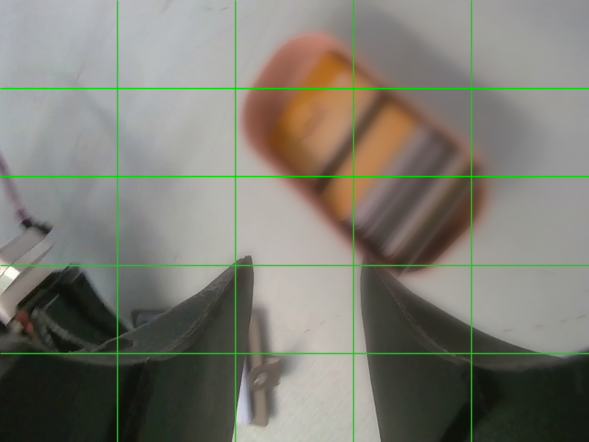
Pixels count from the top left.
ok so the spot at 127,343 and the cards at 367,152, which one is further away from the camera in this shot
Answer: cards at 367,152
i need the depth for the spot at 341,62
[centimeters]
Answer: 29.9
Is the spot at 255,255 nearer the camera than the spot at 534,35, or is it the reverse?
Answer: spot at 534,35
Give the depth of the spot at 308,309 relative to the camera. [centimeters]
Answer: 34.0
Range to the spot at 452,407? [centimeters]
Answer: 5.3
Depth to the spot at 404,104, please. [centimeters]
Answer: 27.6
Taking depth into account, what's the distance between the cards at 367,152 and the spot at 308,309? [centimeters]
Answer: 14.3
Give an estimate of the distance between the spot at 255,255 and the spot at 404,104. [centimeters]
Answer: 18.0
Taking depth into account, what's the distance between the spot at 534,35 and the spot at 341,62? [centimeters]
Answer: 13.1
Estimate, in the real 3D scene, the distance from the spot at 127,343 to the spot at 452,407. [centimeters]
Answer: 5.8
